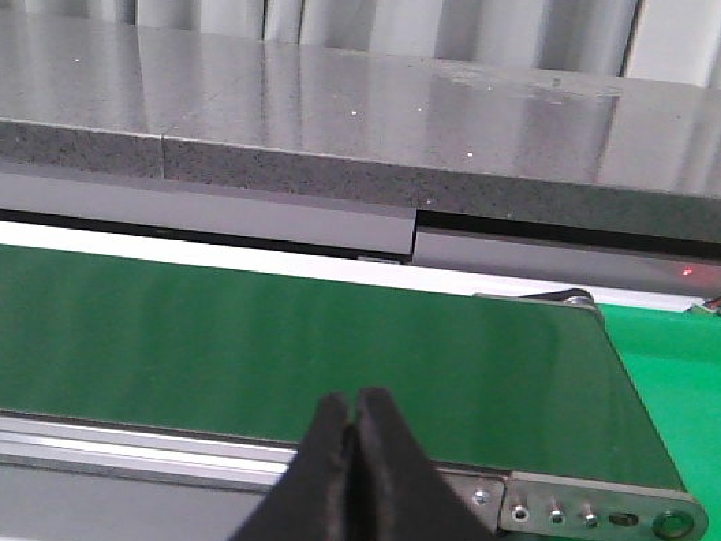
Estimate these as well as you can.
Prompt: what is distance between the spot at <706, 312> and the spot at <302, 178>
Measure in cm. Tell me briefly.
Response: distance from the spot at <706, 312> to the spot at <302, 178> is roughly 34.6 cm

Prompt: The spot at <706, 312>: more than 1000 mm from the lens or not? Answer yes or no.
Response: no

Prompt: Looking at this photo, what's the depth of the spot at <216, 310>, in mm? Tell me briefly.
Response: The spot at <216, 310> has a depth from the camera of 371 mm.

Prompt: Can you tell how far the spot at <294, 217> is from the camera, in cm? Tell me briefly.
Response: The distance between the lens and the spot at <294, 217> is 59.1 cm.

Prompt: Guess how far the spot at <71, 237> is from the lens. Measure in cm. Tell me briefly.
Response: Relative to the camera, the spot at <71, 237> sits at a depth of 58.8 cm.

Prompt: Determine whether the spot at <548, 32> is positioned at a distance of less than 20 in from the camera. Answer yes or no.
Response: no

